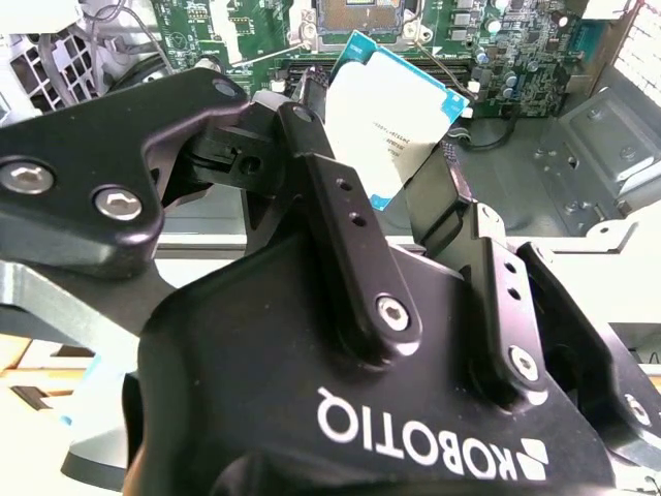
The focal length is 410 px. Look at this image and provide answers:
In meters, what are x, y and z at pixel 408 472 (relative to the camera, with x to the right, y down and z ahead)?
(0.010, 0.029, 0.053)

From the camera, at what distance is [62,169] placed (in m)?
0.063

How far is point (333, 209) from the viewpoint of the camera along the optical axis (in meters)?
0.075

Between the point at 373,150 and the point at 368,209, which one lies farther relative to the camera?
the point at 373,150

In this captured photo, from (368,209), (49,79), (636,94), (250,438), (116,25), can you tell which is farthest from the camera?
(116,25)

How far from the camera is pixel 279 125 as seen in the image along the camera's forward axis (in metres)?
0.100

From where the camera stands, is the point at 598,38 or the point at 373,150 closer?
the point at 373,150

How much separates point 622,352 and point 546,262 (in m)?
0.028

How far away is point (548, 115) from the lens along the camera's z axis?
32.6cm

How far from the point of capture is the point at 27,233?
2.28 inches

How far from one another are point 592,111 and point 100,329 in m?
0.295

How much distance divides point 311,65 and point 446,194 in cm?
21.3

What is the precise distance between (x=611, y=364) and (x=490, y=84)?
0.274 meters

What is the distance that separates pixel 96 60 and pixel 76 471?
1.032ft

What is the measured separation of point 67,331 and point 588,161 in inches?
10.91

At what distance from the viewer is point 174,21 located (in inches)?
11.32

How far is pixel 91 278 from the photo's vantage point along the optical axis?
64 mm

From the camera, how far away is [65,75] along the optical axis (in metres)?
0.287

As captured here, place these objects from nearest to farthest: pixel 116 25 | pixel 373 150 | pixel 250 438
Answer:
pixel 250 438 < pixel 373 150 < pixel 116 25

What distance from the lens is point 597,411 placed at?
0.272 feet

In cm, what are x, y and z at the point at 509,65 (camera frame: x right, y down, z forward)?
(13.2, -13.3, 29.9)

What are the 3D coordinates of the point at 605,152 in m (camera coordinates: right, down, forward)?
(0.162, -0.055, 0.238)

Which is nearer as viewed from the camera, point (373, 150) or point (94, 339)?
point (94, 339)
